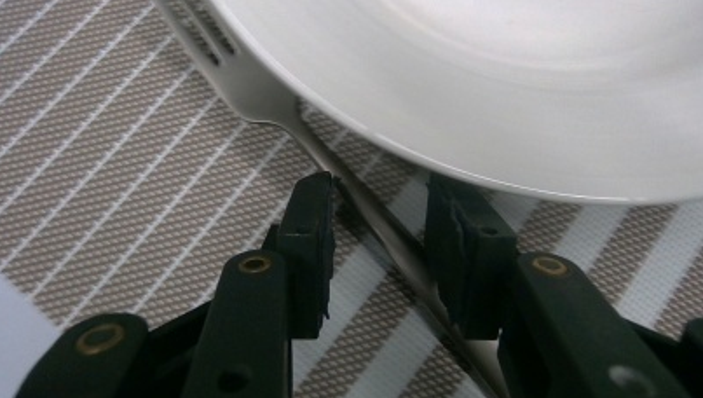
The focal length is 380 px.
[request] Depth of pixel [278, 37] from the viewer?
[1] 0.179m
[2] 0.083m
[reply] 2
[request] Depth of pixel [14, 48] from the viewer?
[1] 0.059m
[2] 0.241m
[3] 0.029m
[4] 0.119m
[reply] 4
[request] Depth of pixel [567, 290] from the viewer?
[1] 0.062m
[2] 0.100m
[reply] 1
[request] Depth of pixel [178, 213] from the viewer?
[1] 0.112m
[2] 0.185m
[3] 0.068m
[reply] 1
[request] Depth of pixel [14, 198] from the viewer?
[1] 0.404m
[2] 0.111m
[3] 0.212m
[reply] 2
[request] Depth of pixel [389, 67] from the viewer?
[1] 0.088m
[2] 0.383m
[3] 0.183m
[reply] 1
